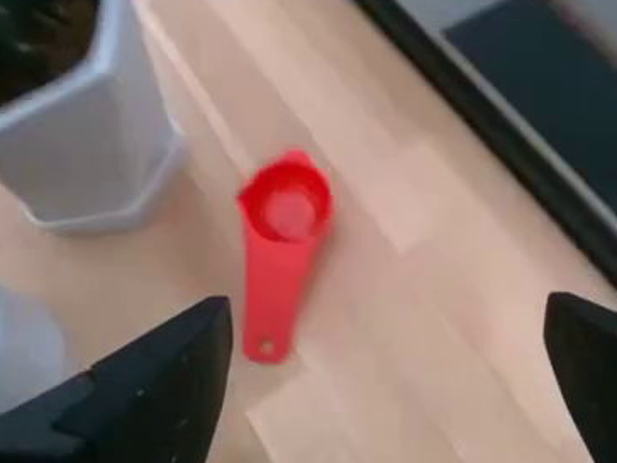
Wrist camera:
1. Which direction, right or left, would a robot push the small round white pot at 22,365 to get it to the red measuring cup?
right
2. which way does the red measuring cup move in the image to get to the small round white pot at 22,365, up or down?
down
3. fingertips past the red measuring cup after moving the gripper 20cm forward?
no
